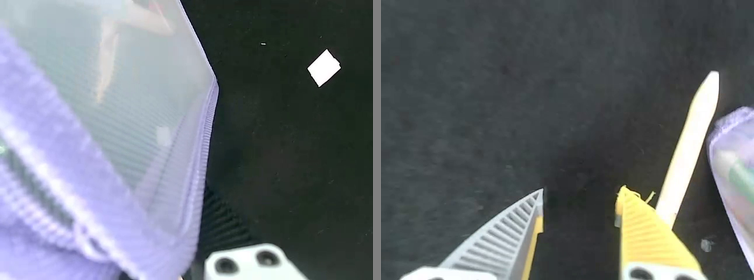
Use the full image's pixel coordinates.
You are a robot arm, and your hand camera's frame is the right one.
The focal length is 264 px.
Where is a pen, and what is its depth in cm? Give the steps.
Position in the image: (687, 152)
Endpoints: (678, 143), (699, 151)
Span in the image = √((699 − 678)² + (151 − 143)²) = 22 px
True span ≈ 1.3 cm
Depth = focal length × true span / span in the image = 264 × 1.3 / 22 = 15.6 cm
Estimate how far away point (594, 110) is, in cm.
14.4
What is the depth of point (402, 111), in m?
0.13
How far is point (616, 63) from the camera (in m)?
0.14
